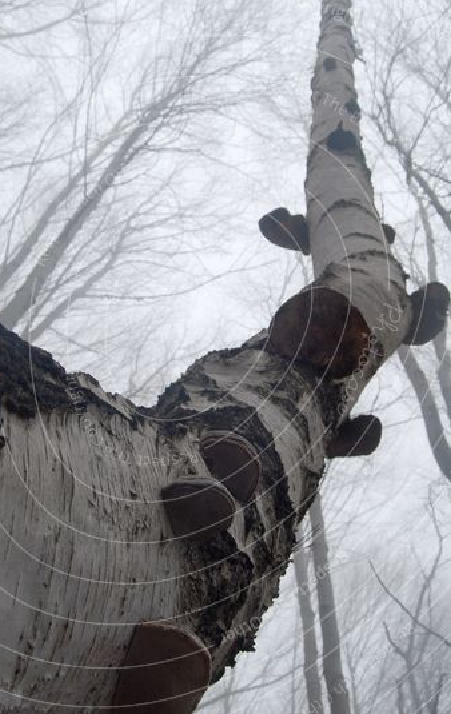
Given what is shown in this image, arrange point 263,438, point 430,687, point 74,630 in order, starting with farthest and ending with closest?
1. point 430,687
2. point 263,438
3. point 74,630

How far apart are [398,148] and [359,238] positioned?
11.5 feet

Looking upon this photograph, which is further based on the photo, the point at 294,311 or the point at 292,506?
the point at 294,311

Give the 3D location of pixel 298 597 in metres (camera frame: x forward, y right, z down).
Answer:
(7.17, 0.82, 2.75)

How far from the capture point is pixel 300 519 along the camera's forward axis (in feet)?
3.46

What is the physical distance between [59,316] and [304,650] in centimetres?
503

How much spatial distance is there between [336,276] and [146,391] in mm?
7269

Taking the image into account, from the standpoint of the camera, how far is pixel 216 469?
0.86 meters

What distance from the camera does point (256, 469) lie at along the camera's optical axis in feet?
2.81

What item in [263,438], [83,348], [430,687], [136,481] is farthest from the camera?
[83,348]

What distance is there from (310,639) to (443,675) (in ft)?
4.88

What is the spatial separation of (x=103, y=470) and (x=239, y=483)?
0.70 feet

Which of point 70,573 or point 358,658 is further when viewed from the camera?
point 358,658

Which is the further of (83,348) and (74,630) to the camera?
(83,348)

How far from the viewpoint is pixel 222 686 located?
1072 cm

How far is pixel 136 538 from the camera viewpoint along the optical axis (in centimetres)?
70

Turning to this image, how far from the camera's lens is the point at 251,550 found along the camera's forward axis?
864 mm

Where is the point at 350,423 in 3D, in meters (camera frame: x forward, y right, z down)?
(1.35, 0.26, 0.14)

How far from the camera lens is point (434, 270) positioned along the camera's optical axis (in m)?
6.44

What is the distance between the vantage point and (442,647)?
7.91m

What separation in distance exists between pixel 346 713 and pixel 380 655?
17.8 ft

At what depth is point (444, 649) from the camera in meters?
8.33

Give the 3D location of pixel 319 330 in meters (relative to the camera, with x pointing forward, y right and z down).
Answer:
(1.19, 0.18, -0.05)
